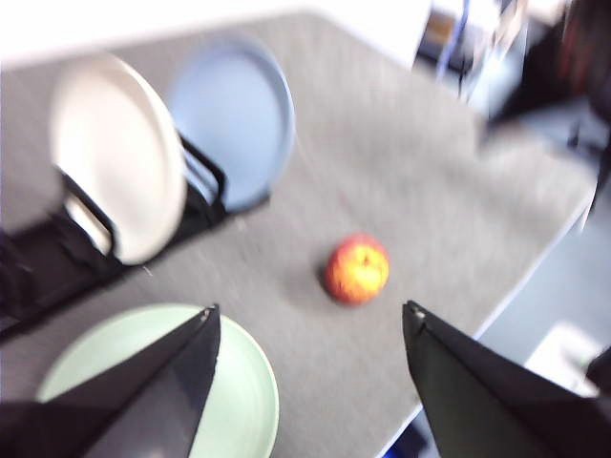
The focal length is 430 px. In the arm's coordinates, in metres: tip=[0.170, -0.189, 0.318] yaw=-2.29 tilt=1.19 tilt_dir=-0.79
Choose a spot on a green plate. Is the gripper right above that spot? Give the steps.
Green plate: pixel (239, 425)
Going straight down, the gripper lands: below the picture
Gap right in the picture ≈ -0.012 m
Gap up in the picture ≈ 0.091 m
Picture right, in the arm's axes = (cos(yaw), sin(yaw)) = (cos(-2.29), sin(-2.29)) = (-0.659, -0.752)
Picture up, in the arm's axes = (-sin(yaw), cos(yaw)) = (0.752, -0.659)
Move = gap right × picture right + gap up × picture up = -0.012 × (-0.659, -0.752) + 0.091 × (0.752, -0.659) = (0.076, -0.051) m
Target = tip + move = (0.170, -0.189) + (0.076, -0.051) = (0.246, -0.240) m
Length of the move = √(0.076² + (-0.051)²) = 0.092 m
Lined up (within 0.02 m)? 0.092 ≥ 0.02, so no
